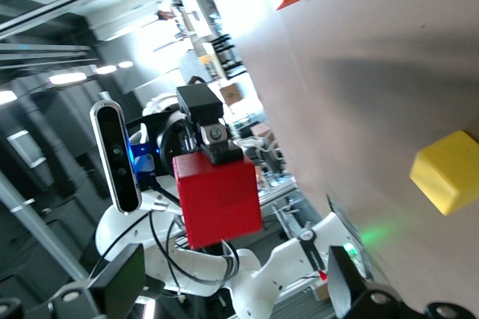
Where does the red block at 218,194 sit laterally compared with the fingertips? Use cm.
2.1 cm to the left or so.
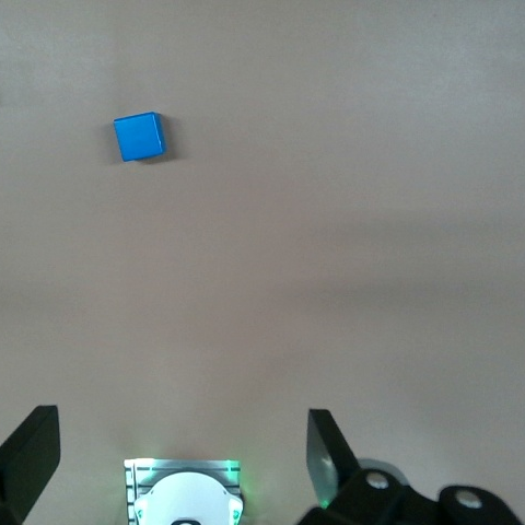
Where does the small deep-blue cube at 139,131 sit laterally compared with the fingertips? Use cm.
7.6 cm to the left or so.
